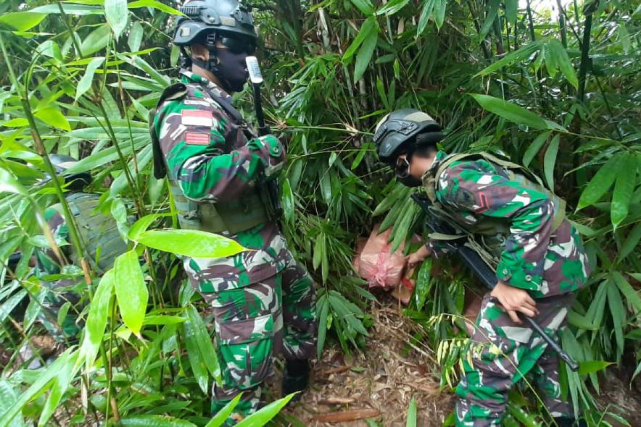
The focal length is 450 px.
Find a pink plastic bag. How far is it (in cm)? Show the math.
Pixel: (381, 261)
Edges: (374, 227), (387, 289)
Apparent size = √((387 - 374)² + (289 - 227)²) = 63 px
Physical size ≈ 30.2 cm
Depth = focal length · physical size / apparent size = 450 · 30.2 / 63 = 215.7 cm
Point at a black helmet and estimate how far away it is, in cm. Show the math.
Pixel: (404, 133)
Edges: (375, 143), (435, 121)
Apparent size = √((435 - 375)² + (143 - 121)²) = 64 px
Physical size ≈ 22.8 cm
Depth = focal length · physical size / apparent size = 450 · 22.8 / 64 = 160.3 cm
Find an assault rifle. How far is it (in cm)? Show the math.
Pixel: (483, 271)
Edges: (411, 195), (577, 370)
Apparent size = √((577 - 411)² + (370 - 195)²) = 241 px
Physical size ≈ 89.6 cm
Depth = focal length · physical size / apparent size = 450 · 89.6 / 241 = 167.3 cm
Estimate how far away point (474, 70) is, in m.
1.953
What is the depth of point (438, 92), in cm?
211.2
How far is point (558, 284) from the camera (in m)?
1.469
